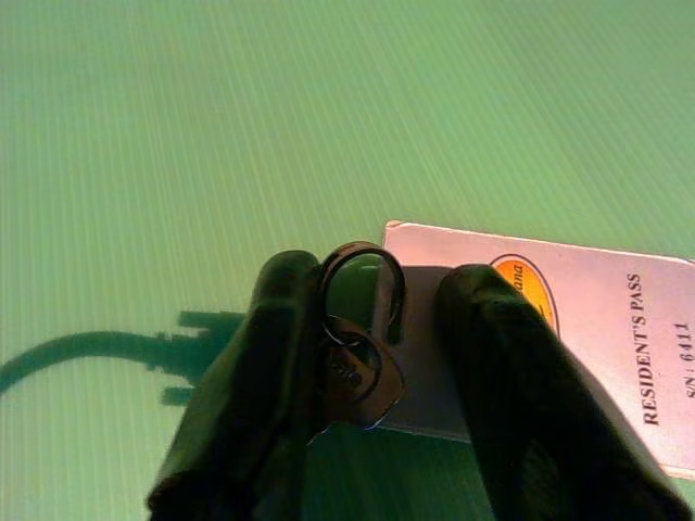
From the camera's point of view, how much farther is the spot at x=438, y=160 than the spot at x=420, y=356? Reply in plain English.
From the viewpoint, the spot at x=438, y=160 is farther than the spot at x=420, y=356 by approximately 2.5 cm.
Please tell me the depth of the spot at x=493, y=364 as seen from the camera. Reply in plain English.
The spot at x=493, y=364 has a depth from the camera of 7.5 cm.
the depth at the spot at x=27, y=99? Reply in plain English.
The camera depth at the spot at x=27, y=99 is 13.5 cm.
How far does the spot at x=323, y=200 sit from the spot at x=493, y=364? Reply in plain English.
Straight-line distance, the spot at x=493, y=364 to the spot at x=323, y=200: 6.1 cm.
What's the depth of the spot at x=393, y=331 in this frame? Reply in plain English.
The depth of the spot at x=393, y=331 is 10.8 cm.
